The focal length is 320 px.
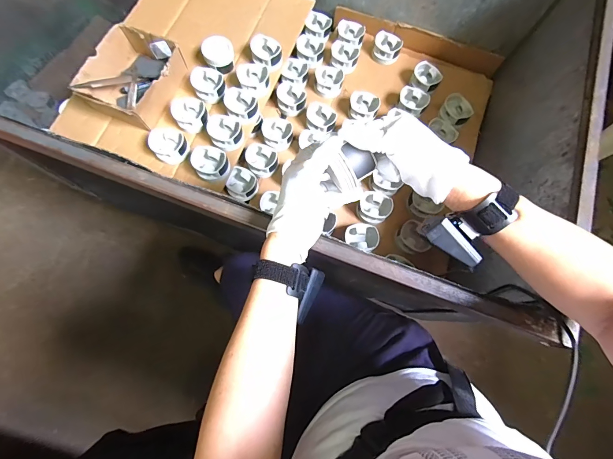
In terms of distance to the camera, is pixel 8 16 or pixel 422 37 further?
pixel 422 37

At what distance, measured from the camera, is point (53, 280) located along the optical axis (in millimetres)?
1019

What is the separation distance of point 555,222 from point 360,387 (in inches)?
11.39

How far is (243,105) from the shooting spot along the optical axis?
75.6cm

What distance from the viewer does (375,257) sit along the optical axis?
1.331ft

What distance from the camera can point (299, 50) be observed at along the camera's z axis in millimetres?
860

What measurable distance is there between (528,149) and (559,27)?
0.933 feet

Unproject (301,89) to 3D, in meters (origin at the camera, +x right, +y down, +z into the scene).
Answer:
(-0.014, -0.373, 0.837)

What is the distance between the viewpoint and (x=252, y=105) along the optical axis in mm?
738

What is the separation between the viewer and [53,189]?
1102 mm

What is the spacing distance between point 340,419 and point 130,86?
80.9cm

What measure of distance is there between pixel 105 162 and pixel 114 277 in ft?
2.410

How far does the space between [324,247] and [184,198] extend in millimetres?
195

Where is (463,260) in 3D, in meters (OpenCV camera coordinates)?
(0.176, 0.034, 0.362)

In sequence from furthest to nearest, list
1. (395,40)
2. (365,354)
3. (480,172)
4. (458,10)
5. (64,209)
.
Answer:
(64,209)
(395,40)
(458,10)
(365,354)
(480,172)

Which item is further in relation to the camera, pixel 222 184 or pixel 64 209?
pixel 64 209

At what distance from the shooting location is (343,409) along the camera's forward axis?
15.17 inches

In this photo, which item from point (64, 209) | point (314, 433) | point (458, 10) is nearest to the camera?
point (314, 433)

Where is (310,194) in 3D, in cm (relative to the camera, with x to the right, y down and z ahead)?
(0.4, -4.4, 39.3)

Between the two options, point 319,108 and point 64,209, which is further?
point 64,209

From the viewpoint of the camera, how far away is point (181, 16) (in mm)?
836

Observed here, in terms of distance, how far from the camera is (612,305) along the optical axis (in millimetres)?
299

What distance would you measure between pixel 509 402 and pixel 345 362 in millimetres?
781
